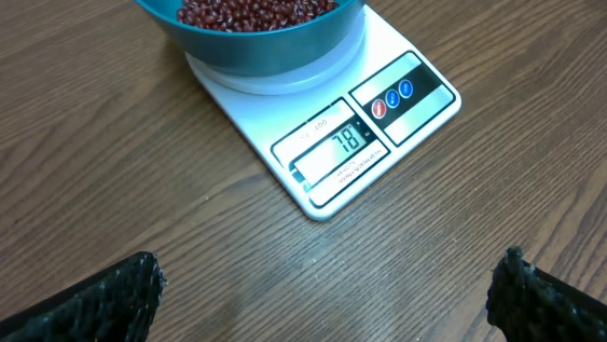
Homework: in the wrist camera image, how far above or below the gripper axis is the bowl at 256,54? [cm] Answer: 3 centimeters up
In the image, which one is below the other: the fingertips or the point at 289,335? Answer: The point at 289,335
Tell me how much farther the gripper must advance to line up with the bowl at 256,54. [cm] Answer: 13 centimeters
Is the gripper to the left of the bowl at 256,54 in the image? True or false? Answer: False
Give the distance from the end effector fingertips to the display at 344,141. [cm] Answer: 16 centimeters
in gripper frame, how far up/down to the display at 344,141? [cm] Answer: 3 centimeters down
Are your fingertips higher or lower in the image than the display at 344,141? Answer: Lower
